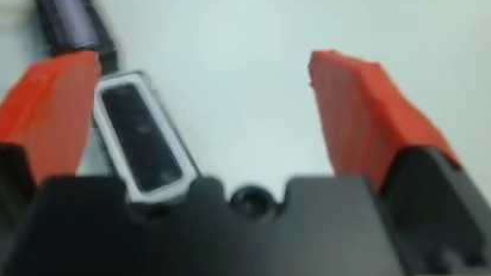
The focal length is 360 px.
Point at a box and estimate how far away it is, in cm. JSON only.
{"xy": [162, 188], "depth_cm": 20.4}
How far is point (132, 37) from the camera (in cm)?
32.1
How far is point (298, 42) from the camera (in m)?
0.346
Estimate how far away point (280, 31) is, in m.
0.355
